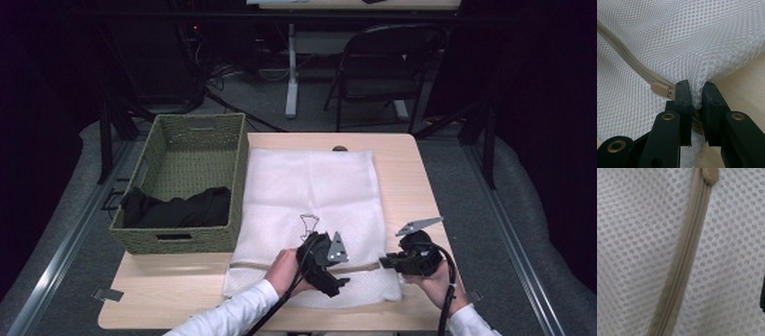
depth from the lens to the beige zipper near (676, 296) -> 0.159 m
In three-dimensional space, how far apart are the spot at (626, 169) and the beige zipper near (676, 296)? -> 0.091 m
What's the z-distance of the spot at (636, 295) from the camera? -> 0.158 m
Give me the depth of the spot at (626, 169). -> 0.178 m
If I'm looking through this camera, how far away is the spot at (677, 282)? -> 0.161 m
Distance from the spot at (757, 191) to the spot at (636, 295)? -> 0.098 m
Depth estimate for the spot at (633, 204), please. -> 0.175 m
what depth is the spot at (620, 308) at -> 0.156 m
